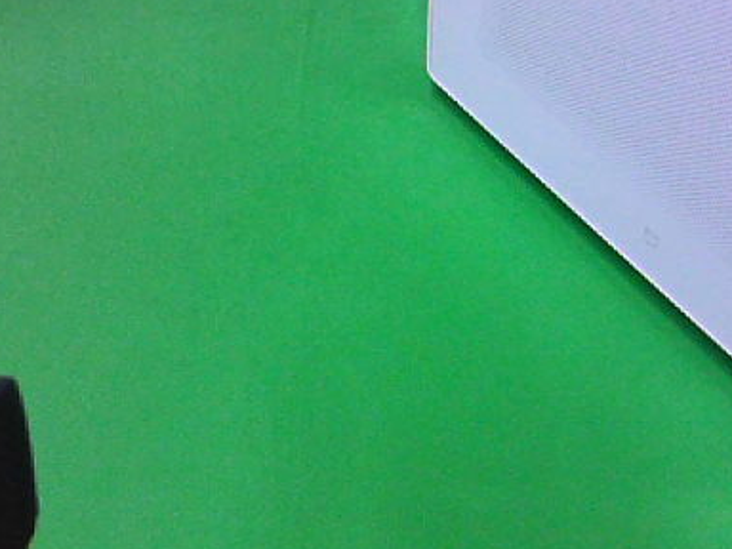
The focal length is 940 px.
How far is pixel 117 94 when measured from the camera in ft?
1.765

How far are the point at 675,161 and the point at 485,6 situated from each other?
130 mm

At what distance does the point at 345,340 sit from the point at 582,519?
125mm

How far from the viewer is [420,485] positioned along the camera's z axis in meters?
0.377

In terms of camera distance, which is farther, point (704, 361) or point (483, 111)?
point (483, 111)

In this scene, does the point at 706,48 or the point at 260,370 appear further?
the point at 260,370

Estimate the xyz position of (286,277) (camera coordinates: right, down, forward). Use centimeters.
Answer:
(-3.7, 0.1, 44.5)

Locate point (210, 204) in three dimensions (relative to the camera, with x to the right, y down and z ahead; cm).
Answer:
(-7.8, -3.5, 47.8)

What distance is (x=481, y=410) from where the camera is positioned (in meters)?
0.394

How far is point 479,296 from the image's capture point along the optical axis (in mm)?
429

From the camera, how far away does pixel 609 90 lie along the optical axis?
0.380m

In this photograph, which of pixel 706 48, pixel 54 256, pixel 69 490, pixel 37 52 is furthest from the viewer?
pixel 37 52

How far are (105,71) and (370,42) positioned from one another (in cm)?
15.5

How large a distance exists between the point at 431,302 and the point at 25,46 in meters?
0.312

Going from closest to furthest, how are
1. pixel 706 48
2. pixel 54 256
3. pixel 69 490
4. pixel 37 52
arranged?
1. pixel 706 48
2. pixel 69 490
3. pixel 54 256
4. pixel 37 52

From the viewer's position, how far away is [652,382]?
1.299 feet

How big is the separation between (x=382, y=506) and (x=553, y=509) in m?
0.066

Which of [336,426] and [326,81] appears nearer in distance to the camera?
[336,426]

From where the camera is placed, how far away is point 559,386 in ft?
1.306

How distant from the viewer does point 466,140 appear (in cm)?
49.3

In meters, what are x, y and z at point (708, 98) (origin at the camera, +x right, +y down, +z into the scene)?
(0.124, -0.064, 0.332)

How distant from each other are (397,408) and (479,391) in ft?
0.116

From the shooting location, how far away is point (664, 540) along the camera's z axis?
0.355 meters
